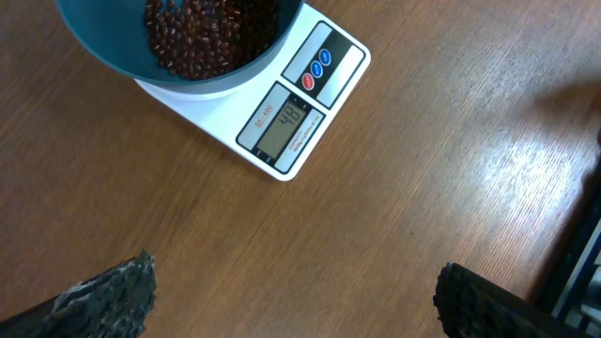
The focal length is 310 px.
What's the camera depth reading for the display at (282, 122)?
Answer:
Approximately 278 millimeters.
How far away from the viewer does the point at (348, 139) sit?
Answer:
Approximately 299 millimeters.
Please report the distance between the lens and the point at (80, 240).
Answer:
Approximately 277 millimeters.
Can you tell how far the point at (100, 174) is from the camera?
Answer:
Approximately 285 millimeters.
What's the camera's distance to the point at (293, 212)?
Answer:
Approximately 289 millimeters.
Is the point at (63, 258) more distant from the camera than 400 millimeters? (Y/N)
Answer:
N.
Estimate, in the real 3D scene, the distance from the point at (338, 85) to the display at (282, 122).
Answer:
Approximately 64 millimeters.
